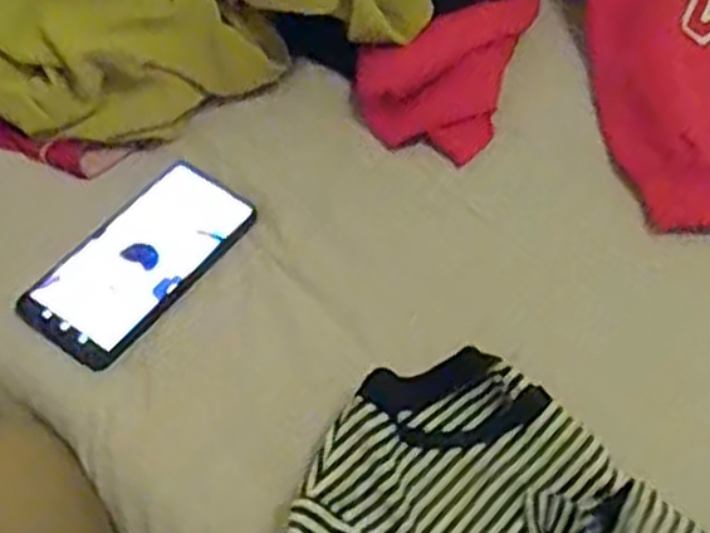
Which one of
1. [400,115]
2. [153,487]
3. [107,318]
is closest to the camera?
[153,487]

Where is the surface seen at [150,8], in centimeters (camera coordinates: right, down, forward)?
(-14.4, -18.2, 69.2)

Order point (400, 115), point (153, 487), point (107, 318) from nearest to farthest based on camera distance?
point (153, 487) → point (107, 318) → point (400, 115)

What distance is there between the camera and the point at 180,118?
2.385 ft

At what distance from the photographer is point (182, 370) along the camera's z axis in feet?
2.049

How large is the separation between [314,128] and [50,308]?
22.8 cm

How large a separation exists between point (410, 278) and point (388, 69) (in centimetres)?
16.4

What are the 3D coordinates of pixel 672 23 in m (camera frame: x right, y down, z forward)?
(0.236, -0.181, 0.722)

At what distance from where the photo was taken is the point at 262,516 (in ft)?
1.871

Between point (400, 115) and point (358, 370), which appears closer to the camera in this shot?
point (358, 370)

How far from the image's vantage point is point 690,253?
684 mm

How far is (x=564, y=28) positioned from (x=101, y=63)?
35.0 cm

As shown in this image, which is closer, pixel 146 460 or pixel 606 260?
pixel 146 460

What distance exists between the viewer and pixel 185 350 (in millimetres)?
632

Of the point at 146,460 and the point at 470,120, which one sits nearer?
the point at 146,460

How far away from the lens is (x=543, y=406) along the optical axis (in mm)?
604

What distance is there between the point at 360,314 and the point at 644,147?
241mm

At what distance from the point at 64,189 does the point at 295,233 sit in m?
0.166

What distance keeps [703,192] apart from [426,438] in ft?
0.889

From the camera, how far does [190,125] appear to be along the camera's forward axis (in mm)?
730

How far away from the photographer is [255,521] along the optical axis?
0.568 m

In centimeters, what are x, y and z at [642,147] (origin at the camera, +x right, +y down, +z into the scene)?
(20.8, -8.6, 70.1)

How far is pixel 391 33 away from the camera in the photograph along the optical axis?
725 millimetres
